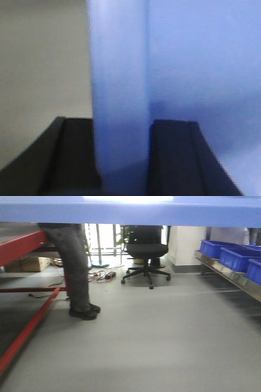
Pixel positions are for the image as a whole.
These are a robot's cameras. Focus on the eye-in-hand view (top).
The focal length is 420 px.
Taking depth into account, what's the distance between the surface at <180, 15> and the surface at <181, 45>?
Looks like 9 mm.
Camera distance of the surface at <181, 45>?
That's 127 mm.
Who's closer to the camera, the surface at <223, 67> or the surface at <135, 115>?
That would be the surface at <135, 115>.
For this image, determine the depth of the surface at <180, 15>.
I'd estimate 123 mm.
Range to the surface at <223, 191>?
About 83 mm from the camera.
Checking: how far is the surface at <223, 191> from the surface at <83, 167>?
approx 29 mm
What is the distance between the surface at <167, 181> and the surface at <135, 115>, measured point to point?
The distance is about 19 mm.
